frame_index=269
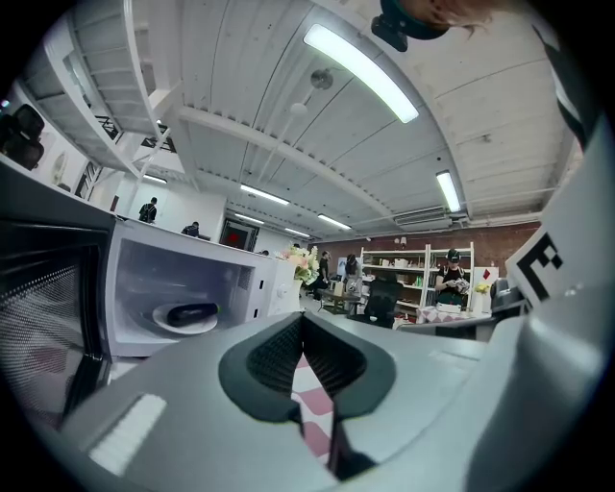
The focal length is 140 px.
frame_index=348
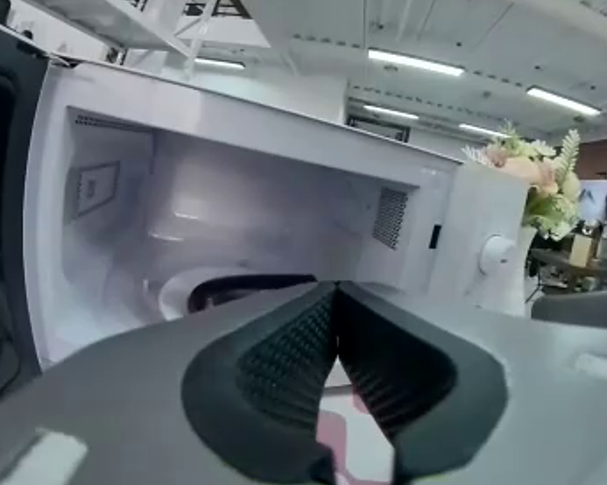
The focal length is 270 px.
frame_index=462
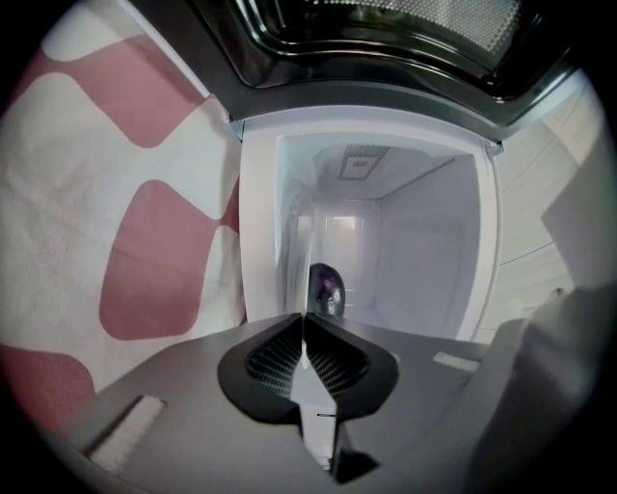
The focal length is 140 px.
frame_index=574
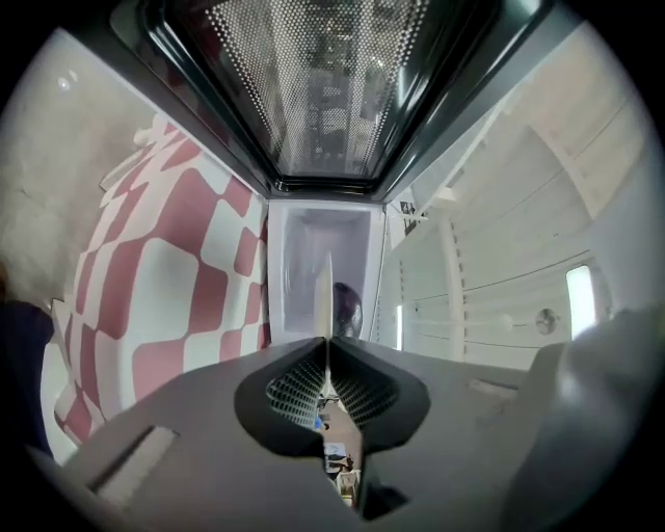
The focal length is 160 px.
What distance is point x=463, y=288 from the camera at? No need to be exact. 6 feet
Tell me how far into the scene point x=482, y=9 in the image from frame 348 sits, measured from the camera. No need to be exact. 5 feet
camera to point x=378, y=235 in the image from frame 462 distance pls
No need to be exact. 1 foot
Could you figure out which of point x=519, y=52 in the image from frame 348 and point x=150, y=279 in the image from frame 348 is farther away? Point x=519, y=52 in the image from frame 348
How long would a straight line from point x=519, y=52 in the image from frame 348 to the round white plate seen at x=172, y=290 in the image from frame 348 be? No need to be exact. 12 feet
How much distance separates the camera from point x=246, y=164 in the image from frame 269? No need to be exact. 9 feet
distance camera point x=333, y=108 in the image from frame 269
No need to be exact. 5 feet
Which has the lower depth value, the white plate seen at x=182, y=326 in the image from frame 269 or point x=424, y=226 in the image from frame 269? The white plate seen at x=182, y=326 in the image from frame 269
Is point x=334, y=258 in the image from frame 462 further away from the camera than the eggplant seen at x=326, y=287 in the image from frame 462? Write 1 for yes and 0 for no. 1
